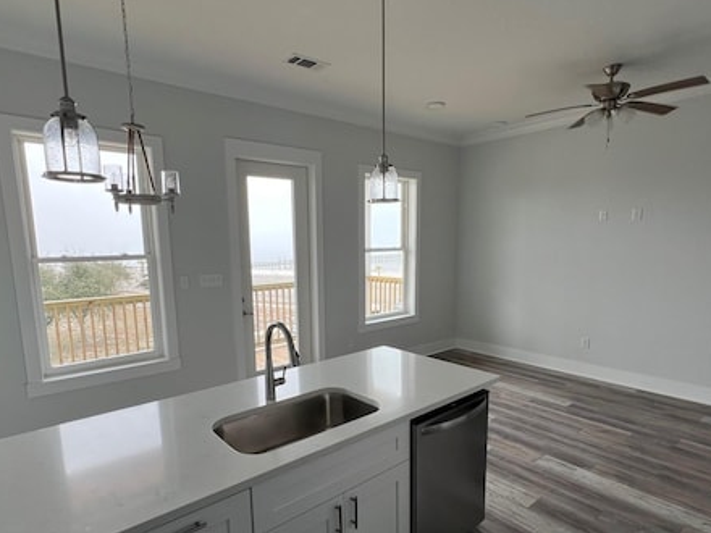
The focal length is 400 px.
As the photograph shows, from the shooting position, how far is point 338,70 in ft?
10.7

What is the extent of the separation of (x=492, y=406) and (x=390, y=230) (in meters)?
2.33

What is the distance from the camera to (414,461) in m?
1.63

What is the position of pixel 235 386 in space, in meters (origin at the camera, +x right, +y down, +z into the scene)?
(-0.57, 0.58, 1.85)

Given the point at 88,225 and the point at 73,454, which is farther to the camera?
the point at 88,225

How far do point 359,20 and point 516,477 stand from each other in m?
3.00

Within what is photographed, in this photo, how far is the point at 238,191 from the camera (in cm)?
357

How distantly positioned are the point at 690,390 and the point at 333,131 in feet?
13.7

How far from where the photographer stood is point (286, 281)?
397 centimetres

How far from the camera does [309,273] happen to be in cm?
408

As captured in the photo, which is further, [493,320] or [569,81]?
[493,320]

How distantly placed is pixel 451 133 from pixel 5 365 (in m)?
4.99

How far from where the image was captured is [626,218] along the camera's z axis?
13.5 ft

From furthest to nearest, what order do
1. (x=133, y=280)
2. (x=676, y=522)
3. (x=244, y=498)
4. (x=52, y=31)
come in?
(x=133, y=280) → (x=52, y=31) → (x=676, y=522) → (x=244, y=498)

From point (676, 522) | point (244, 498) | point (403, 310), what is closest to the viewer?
point (244, 498)

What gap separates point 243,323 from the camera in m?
3.55

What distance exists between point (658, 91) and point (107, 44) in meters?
3.55

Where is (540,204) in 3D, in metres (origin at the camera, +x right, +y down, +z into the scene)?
(2.10, -0.67, 4.76)

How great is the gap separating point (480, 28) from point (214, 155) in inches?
84.0

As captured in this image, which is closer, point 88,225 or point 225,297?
point 88,225

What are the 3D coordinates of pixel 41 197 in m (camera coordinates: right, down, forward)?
(-2.14, -0.45, 2.73)

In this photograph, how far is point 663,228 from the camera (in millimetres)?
3889

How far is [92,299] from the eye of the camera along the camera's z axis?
2.95 metres
